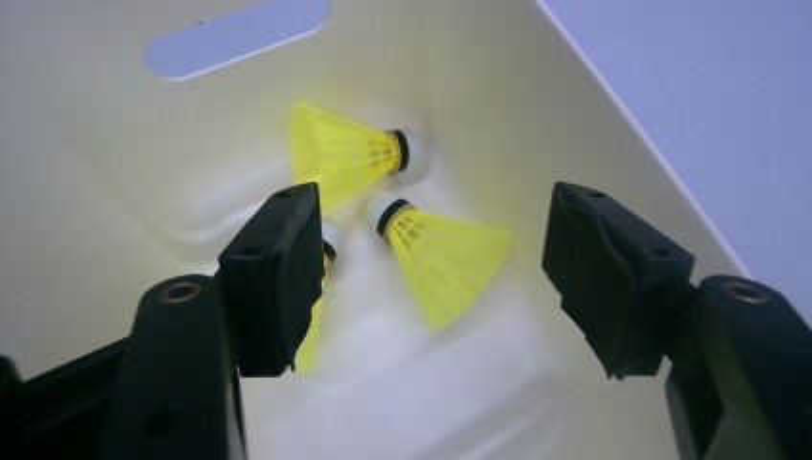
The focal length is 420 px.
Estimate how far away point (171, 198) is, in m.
0.24
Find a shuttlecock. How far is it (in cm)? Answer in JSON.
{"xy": [345, 154], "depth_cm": 22.4}
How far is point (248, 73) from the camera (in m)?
0.20
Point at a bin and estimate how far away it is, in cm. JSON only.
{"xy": [144, 160], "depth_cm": 20.8}
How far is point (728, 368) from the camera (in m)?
0.06
